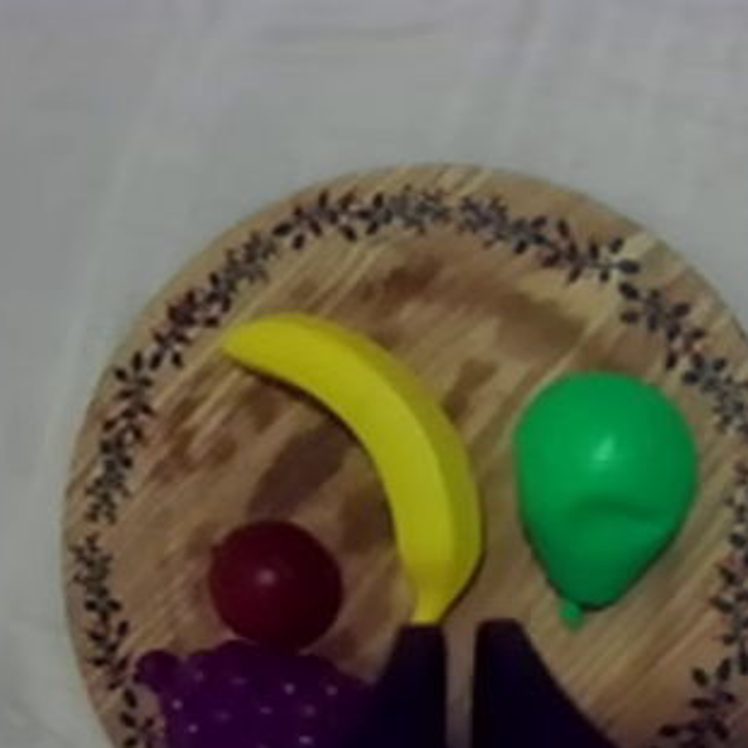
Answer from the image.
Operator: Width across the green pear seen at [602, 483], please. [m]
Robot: 0.068 m
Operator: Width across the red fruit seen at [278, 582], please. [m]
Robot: 0.055 m
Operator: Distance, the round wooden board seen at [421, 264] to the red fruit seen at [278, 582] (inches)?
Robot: 5.9 in
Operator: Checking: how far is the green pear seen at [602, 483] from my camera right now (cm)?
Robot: 31.6 cm
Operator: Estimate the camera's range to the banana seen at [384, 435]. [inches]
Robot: 14.1 in
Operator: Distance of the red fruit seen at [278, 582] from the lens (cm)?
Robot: 35.7 cm
